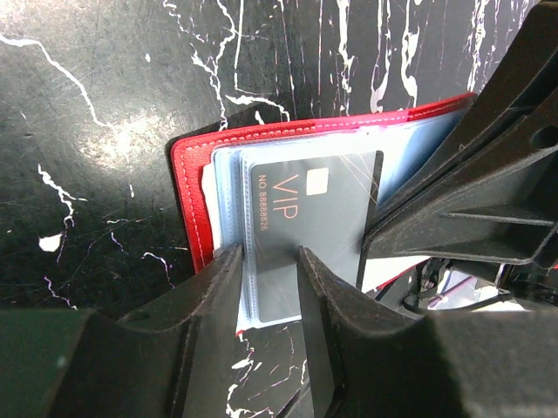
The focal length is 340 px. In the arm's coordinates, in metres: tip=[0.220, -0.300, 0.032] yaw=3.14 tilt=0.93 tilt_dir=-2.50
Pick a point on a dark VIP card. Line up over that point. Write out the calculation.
Dark VIP card: at (315, 204)
Spot straight below the gripper: (267, 253)
Error right in the picture ≈ 0.016 m
Error up in the picture ≈ 0.021 m
Picture right, in the arm's axes = (cos(yaw), sin(yaw)) = (cos(3.14), sin(3.14)) = (-1.000, 0.002)
Picture up, in the arm's axes = (-sin(yaw), cos(yaw)) = (-0.002, -1.000)
Move = error right × picture right + error up × picture up = 0.016 × (-1.000, 0.002) + 0.021 × (-0.002, -1.000) = (-0.016, -0.021) m
Target = tip + move = (0.220, -0.300) + (-0.016, -0.021) = (0.204, -0.321) m
Distance to move = √((-0.016)² + (-0.021)²) = 0.026 m
Lined up already (within 0.02 m)? 0.026 ≥ 0.02, so no
